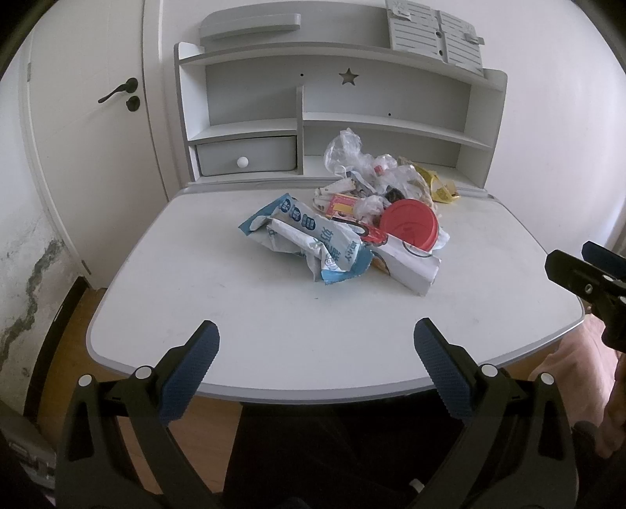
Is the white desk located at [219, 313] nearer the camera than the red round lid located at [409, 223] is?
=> Yep.
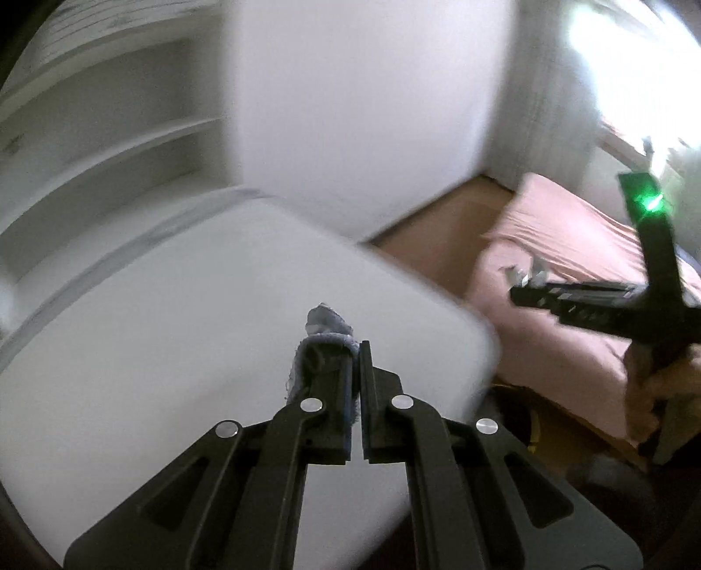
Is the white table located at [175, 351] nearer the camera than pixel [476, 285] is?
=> Yep.
